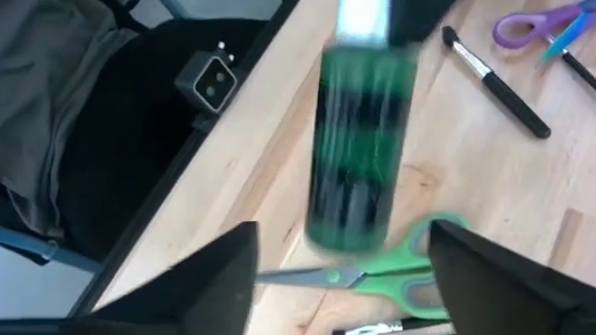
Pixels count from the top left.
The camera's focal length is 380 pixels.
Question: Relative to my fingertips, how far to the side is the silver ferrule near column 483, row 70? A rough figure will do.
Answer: 5 inches right or so.

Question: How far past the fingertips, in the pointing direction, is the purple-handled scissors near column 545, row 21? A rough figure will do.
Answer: 10 inches.

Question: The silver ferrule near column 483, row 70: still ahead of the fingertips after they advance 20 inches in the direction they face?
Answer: nope

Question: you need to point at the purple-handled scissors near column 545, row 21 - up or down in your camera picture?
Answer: Up, toward the purple-handled scissors near column 545, row 21.

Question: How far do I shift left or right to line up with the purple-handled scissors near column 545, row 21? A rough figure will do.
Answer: Roughly 7 inches right.

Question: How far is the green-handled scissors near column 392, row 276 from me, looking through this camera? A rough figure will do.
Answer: Its depth is about 11 inches.

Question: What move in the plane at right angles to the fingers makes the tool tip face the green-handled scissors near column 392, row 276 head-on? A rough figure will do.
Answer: Just 2 inches right and 4 inches down.

